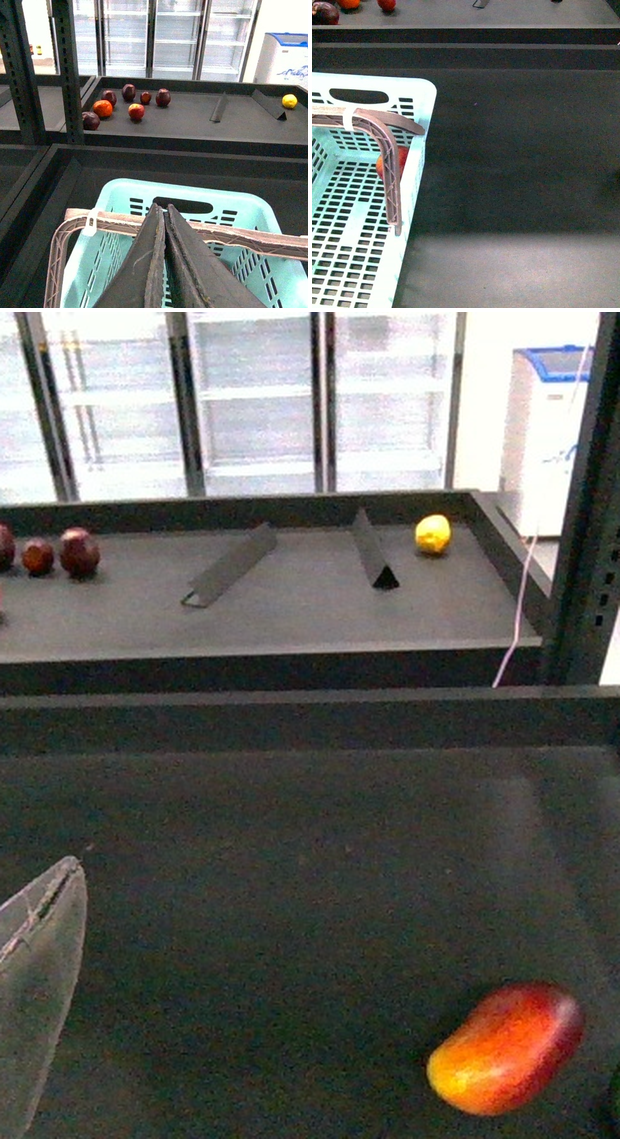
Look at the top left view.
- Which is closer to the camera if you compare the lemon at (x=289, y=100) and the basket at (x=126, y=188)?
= basket
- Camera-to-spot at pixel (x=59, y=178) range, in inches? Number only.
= 29.9
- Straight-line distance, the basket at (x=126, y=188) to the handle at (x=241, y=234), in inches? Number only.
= 10.7
